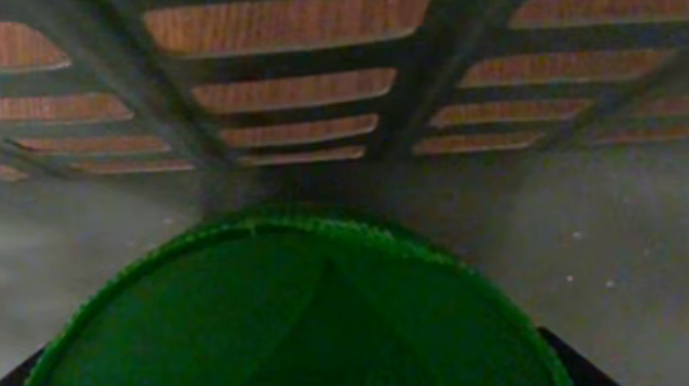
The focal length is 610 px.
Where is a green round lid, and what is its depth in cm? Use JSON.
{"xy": [295, 358], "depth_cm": 7.0}
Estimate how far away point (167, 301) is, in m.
0.07
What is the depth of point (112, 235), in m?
0.15
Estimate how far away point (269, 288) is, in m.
0.07
